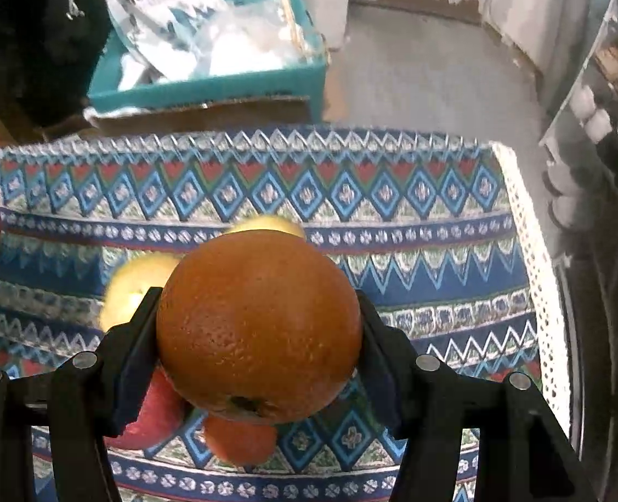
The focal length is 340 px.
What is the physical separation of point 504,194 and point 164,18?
1.636 feet

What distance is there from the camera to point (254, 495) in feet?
0.63

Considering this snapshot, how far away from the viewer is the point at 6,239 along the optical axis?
24.1 centimetres

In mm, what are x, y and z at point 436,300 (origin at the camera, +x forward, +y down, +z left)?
(269, 43, -108)

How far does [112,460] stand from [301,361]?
22.6cm

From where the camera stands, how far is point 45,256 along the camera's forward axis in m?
0.25

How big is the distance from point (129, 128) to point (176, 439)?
0.43 m

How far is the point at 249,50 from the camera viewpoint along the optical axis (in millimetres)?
421

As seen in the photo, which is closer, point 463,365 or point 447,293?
point 463,365

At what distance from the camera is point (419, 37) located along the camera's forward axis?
112.8cm

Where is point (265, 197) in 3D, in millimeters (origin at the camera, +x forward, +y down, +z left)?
(298, -48, 38)

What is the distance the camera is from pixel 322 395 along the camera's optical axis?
0.08 meters

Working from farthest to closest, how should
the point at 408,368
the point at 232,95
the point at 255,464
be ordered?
1. the point at 232,95
2. the point at 255,464
3. the point at 408,368

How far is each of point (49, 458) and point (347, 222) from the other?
0.33 metres

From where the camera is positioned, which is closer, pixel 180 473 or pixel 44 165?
pixel 180 473

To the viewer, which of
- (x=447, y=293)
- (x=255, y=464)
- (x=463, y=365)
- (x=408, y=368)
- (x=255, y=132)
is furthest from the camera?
(x=255, y=132)

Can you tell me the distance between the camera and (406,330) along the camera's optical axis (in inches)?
10.23

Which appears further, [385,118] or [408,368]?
[385,118]

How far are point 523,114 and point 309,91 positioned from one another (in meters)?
0.98

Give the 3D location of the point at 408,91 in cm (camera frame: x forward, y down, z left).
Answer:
(94.7, -48.3, -32.8)

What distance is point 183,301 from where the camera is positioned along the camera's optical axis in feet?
0.27

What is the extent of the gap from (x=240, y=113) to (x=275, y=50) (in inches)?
4.28

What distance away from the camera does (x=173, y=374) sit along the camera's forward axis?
84 mm
